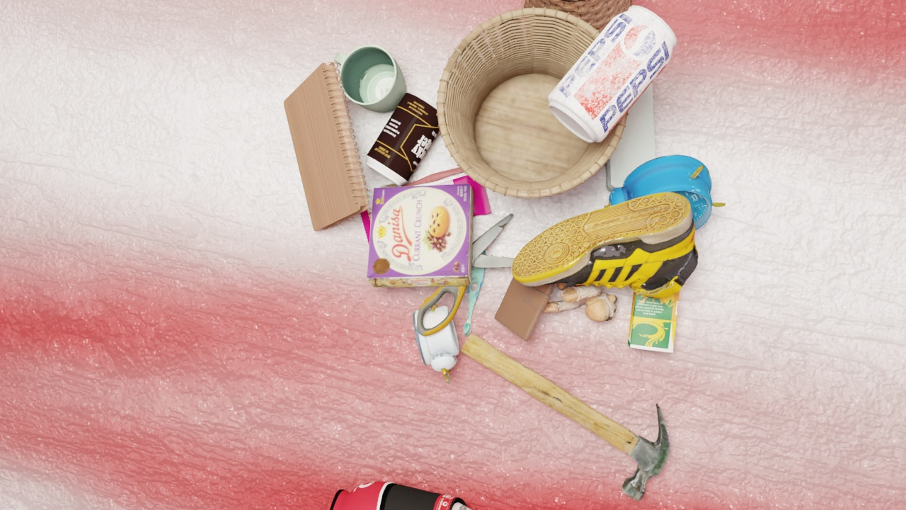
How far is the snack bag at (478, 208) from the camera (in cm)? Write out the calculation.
Edges: (360, 214), (486, 190)
True span: about 19.5 cm
Apparent span = sqrt((486 - 360)^2 + (214 - 190)^2) = 128 px
Focal length: about 650 px
Distance from the camera = focal length * true span / apparent span = 650 * 19.5 / 128 = 99.0 cm
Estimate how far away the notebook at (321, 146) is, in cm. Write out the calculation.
Edges: (309, 75), (343, 220)
True span: about 21.8 cm
Apparent span = sqrt((343 - 309)^2 + (220 - 75)^2) = 149 px
Distance from the camera = focal length * true span / apparent span = 650 * 21.8 / 149 = 95.1 cm
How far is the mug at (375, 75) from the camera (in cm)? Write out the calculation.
Edges: (340, 79), (405, 79)
True span: about 9.5 cm
Apparent span = 405 - 340 = 65 px
Distance from the camera = focal length * true span / apparent span = 650 * 9.5 / 65 = 95.0 cm
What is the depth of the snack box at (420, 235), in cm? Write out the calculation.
Edges: (368, 235), (471, 235)
True span: about 14.8 cm
Apparent span = 471 - 368 = 103 px
Distance from the camera = focal length * true span / apparent span = 650 * 14.8 / 103 = 93.4 cm
